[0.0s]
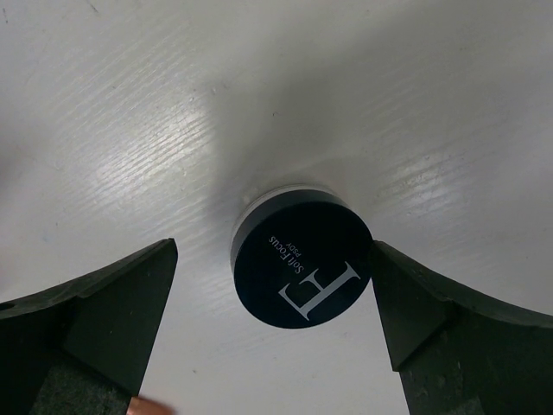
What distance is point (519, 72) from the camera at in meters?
0.148 m

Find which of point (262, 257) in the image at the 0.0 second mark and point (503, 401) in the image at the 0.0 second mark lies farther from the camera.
point (262, 257) in the image at the 0.0 second mark

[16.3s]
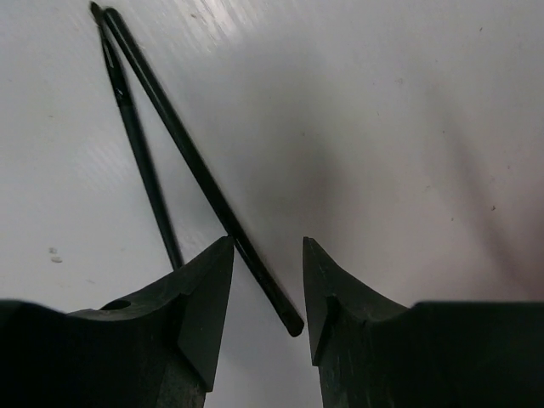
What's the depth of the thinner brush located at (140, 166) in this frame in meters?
0.143 m

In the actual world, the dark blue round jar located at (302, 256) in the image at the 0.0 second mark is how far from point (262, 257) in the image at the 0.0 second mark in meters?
0.017 m

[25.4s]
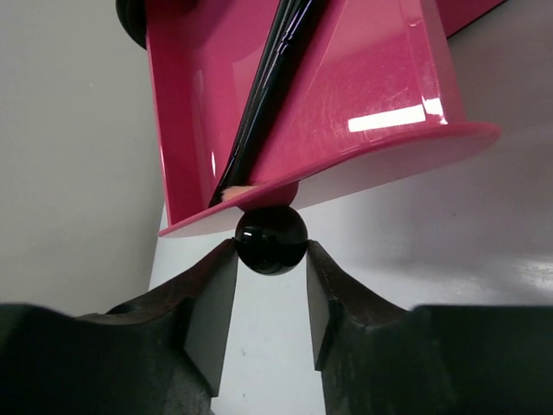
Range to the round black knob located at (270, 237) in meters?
0.136 m

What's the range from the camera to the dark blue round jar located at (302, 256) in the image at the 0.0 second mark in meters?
0.148 m

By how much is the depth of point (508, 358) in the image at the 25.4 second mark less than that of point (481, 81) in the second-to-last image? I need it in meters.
0.118 m

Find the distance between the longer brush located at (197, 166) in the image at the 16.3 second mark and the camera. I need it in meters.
0.146 m

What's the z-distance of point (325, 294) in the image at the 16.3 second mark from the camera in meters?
0.084 m

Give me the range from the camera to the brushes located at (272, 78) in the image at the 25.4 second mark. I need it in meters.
0.154 m

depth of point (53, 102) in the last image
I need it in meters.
0.636 m

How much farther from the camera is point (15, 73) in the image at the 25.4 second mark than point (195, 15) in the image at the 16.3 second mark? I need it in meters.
0.478 m

